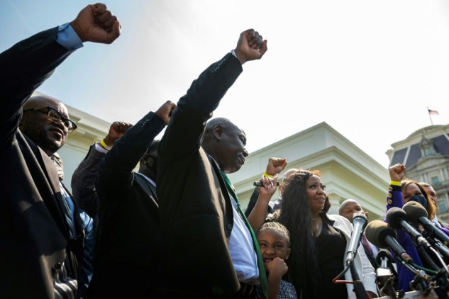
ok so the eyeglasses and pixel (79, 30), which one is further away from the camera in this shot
The eyeglasses.
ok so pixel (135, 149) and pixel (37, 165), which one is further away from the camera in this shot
Pixel (135, 149).
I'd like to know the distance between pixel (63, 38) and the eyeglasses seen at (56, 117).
Around 0.43m.
